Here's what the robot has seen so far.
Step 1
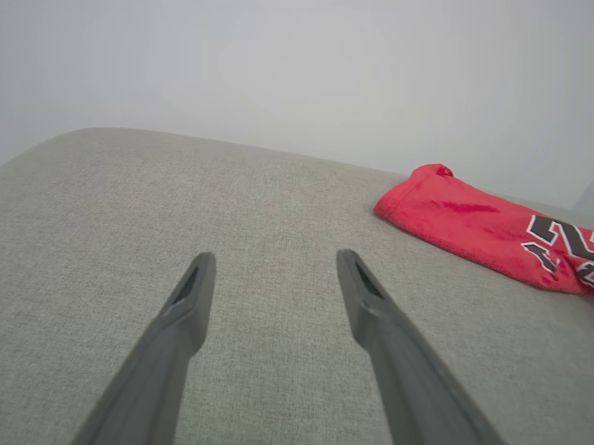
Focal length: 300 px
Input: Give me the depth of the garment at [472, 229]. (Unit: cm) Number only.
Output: 33.3
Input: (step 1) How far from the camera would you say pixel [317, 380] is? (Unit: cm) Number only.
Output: 19.0
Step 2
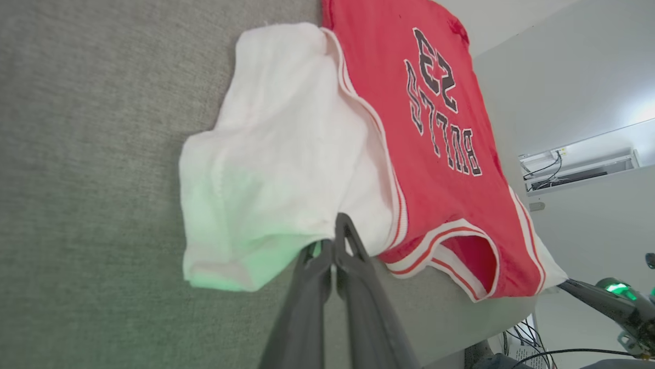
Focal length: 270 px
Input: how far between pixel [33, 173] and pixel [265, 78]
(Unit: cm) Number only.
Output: 9.8
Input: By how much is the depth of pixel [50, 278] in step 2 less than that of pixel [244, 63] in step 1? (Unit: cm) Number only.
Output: 38.8
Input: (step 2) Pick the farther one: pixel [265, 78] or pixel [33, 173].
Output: pixel [265, 78]
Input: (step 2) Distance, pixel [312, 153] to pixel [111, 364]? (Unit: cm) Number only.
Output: 11.7
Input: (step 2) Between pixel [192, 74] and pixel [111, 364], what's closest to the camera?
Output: pixel [111, 364]
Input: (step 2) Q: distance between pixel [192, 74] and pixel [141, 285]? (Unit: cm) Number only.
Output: 10.0
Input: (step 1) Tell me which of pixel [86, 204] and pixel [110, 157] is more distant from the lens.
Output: pixel [110, 157]
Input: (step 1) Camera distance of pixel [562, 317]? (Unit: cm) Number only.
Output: 26.9
